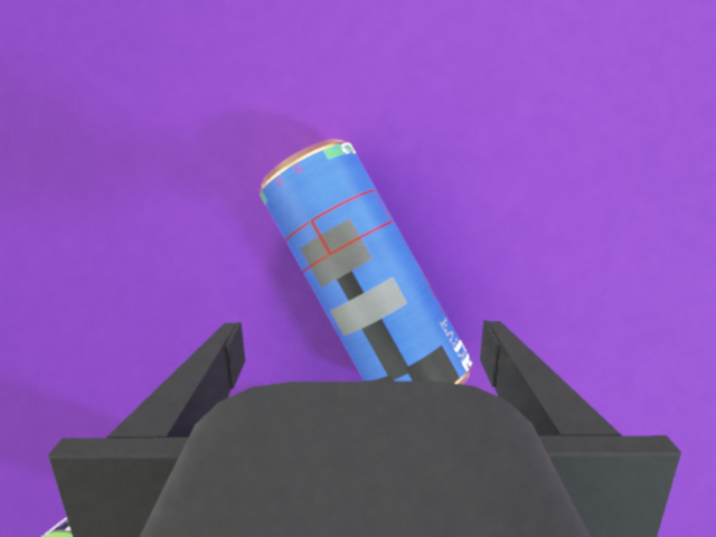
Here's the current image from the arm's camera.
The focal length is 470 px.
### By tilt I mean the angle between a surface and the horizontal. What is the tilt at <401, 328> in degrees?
Approx. 21°.

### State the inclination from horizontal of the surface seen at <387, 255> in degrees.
Approx. 48°.

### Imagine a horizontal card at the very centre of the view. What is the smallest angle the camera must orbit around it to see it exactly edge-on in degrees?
Approx. 74°.

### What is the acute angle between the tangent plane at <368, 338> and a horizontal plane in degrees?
Approx. 13°.

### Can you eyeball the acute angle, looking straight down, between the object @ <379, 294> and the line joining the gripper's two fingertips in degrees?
Approx. 60°.

